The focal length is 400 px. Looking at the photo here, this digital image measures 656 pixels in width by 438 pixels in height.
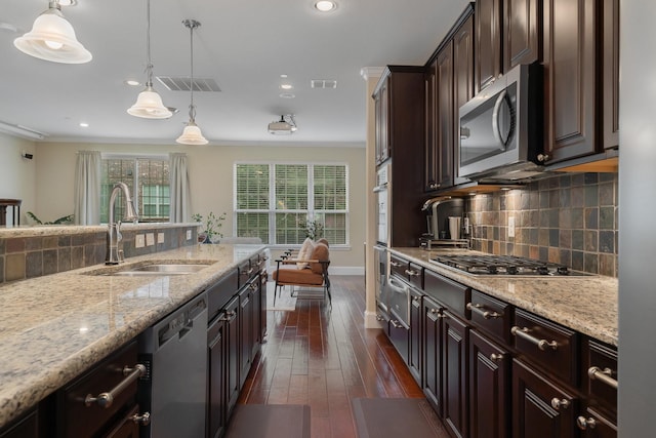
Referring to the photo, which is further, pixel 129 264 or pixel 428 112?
pixel 428 112

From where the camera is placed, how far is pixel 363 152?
823 cm

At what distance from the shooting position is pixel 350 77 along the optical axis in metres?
4.32

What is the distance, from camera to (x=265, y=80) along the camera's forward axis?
4414mm

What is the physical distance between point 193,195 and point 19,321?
7444 millimetres

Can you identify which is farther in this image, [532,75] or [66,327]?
[532,75]

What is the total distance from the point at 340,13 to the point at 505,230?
6.51ft

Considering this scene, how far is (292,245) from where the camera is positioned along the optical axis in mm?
8227

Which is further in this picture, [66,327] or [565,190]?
[565,190]

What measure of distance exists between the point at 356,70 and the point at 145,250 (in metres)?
2.73

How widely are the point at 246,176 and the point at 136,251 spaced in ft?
18.8

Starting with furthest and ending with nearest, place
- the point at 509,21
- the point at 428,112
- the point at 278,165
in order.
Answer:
1. the point at 278,165
2. the point at 428,112
3. the point at 509,21

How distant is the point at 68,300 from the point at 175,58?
3.26m

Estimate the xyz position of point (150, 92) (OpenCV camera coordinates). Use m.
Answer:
(-1.27, -0.90, 2.85)

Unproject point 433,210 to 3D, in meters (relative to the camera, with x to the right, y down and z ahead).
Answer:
(0.90, -0.07, 3.42)

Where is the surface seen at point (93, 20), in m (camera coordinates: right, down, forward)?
(-1.80, -1.53, 3.07)

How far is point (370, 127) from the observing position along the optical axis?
4.27 meters

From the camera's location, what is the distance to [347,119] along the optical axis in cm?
612

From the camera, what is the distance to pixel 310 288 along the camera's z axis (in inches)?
257

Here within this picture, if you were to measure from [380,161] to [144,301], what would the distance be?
313 cm

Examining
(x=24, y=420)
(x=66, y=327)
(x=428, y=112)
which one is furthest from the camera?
(x=428, y=112)

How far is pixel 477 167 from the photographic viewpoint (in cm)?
231

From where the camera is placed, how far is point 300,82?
4477mm
